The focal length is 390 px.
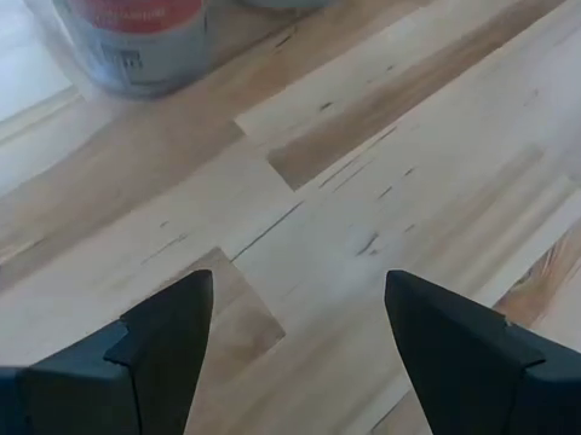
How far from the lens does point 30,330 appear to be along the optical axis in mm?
134

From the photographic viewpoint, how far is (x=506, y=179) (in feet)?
0.611

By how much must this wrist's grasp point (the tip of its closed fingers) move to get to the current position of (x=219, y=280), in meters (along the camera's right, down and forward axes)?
(-0.032, 0.005, 0.041)

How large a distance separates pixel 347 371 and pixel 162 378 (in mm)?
93

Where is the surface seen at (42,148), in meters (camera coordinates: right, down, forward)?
(-0.103, -0.029, 0.157)

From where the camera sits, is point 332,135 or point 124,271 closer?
point 124,271

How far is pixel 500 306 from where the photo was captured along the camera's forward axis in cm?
16.4

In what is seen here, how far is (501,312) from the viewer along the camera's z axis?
0.164m

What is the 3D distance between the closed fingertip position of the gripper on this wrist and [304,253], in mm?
50

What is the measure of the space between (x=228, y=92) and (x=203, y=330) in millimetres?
121

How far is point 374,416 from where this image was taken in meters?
0.143

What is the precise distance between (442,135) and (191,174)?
0.386ft

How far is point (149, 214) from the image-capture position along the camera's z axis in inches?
6.09

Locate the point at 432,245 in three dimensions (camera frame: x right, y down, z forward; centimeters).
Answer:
(6.0, 1.2, 16.9)

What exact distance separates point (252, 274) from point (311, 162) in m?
0.057

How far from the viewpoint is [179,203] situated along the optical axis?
158 millimetres

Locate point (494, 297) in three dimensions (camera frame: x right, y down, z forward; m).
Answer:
(0.084, 0.033, 0.165)

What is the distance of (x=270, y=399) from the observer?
13.9cm

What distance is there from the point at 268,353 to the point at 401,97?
0.441 feet

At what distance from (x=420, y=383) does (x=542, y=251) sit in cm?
12.0

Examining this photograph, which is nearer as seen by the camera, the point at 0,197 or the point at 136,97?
the point at 0,197

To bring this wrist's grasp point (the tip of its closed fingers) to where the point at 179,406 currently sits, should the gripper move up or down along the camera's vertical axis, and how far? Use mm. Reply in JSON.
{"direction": "down", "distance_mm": 19}

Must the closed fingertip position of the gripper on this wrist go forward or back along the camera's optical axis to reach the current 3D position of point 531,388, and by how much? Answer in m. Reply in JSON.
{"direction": "back", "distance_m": 0.052}

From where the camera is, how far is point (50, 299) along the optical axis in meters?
0.138

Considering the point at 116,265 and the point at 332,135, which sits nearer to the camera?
the point at 116,265
